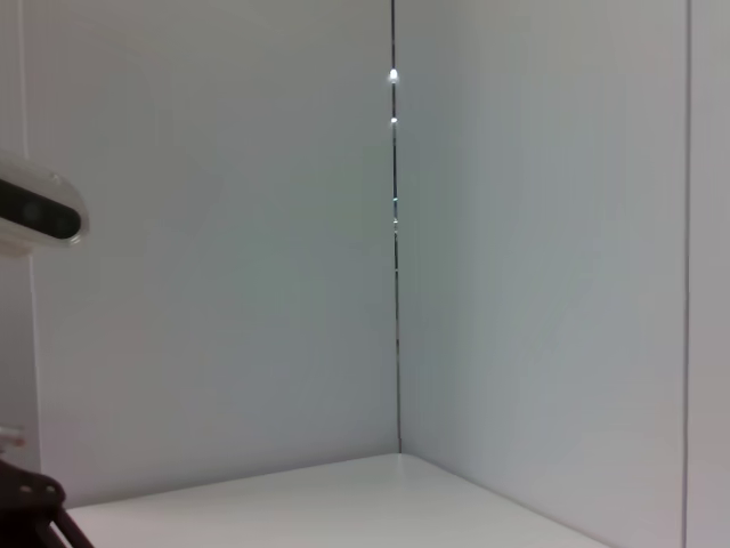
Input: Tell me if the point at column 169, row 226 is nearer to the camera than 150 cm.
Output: yes
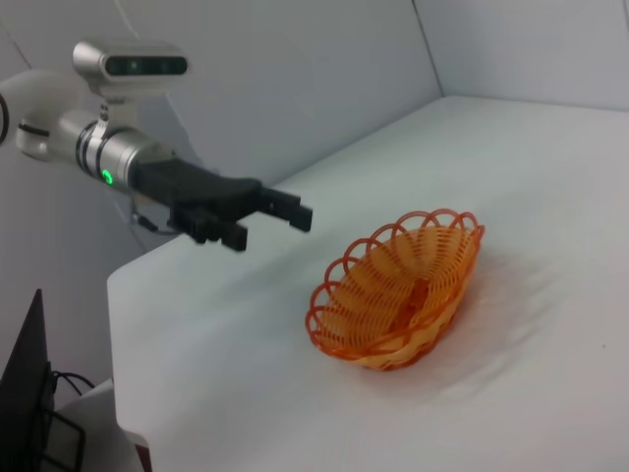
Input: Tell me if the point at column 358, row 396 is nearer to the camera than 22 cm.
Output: no
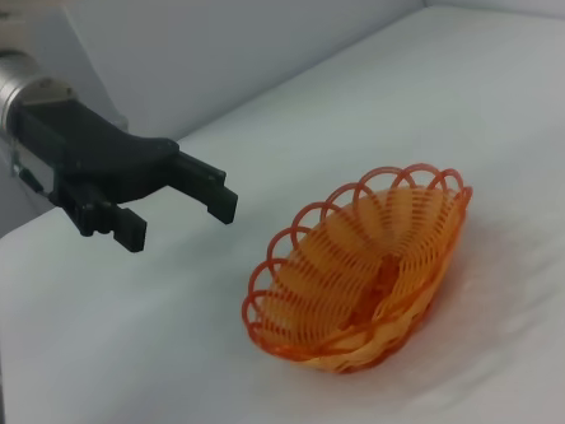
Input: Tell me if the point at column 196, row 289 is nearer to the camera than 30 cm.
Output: no
